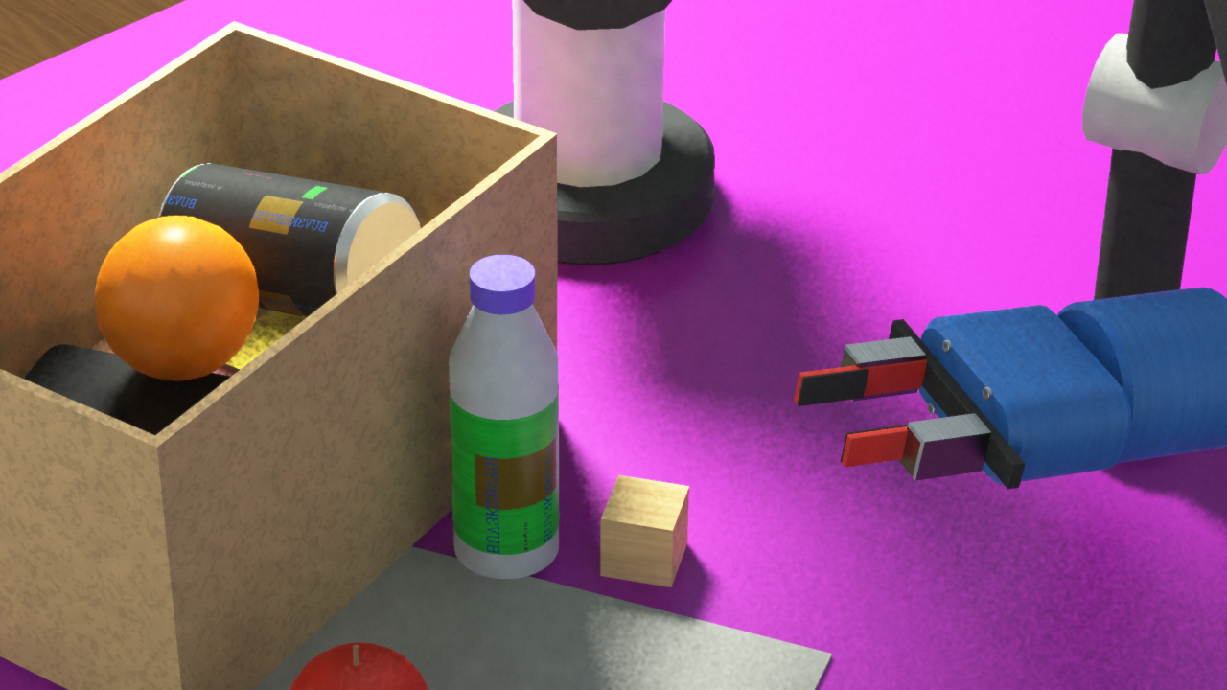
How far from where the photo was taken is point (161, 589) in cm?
129.3

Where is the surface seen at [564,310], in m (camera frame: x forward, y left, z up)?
(1.630, 0.027, 0.019)

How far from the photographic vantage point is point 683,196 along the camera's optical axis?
1.665 meters

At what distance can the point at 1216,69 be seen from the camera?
4.636 feet

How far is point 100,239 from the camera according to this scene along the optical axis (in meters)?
1.491

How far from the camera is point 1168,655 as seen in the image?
4.600ft

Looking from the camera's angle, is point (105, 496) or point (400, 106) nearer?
point (105, 496)

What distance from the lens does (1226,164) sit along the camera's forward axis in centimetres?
175.8

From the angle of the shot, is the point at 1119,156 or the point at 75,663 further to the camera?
the point at 1119,156

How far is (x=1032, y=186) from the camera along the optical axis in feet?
5.697

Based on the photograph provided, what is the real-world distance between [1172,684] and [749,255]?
401mm

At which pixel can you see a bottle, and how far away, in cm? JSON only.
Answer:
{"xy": [504, 426], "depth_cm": 138.7}

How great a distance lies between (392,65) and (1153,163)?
575 mm

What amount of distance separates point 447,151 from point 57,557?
300mm

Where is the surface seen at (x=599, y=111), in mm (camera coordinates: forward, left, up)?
(1640, 8, 128)

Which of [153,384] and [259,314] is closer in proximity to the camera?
[153,384]

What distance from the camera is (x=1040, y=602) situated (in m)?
1.433

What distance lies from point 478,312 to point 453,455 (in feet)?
0.271
